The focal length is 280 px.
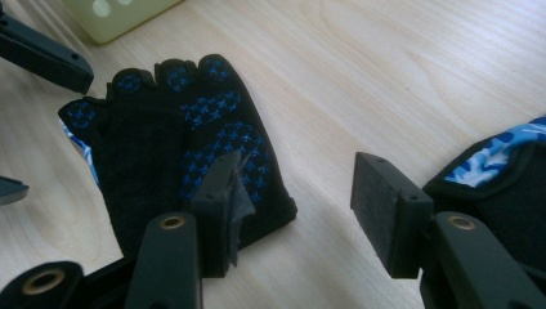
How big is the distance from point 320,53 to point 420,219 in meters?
0.13

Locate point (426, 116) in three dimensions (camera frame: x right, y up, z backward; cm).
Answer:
(8.3, 2.0, -15.0)

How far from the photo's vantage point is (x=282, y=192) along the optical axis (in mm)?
125

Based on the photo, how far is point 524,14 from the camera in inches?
7.13

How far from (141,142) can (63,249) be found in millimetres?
59

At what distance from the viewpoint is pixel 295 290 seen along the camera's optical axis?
0.12 m

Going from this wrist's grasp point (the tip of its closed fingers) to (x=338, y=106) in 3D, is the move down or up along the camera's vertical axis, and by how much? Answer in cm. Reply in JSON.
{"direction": "up", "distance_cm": 3.3}

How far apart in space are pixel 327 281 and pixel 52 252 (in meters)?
0.12

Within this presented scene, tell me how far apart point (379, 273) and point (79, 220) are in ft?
0.46

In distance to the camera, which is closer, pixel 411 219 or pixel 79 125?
pixel 411 219

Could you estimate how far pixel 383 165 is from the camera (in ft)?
0.28

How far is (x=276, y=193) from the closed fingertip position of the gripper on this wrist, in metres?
0.02

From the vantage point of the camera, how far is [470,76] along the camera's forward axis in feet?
0.53

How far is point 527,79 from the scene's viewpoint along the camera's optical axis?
15.9 centimetres

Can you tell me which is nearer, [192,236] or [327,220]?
[192,236]

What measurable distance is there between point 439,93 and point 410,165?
0.05m

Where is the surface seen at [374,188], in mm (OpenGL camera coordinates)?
(30, -10, -82)

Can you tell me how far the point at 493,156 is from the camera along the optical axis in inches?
4.63

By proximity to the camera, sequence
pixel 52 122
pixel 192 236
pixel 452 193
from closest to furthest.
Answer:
pixel 192 236
pixel 452 193
pixel 52 122

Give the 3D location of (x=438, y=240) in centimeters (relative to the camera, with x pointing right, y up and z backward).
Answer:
(3.7, -1.9, -6.2)

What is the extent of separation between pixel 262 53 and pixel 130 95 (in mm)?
80

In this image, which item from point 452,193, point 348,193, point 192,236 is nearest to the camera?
point 192,236

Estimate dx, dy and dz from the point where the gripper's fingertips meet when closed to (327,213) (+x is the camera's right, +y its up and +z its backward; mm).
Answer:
(17, -21, -17)

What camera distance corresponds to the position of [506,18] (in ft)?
0.59

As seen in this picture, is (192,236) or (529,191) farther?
(529,191)

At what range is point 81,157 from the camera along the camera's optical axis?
14.6 cm

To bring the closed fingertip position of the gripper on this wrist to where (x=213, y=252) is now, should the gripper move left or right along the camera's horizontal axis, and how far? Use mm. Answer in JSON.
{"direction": "left", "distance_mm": 24}
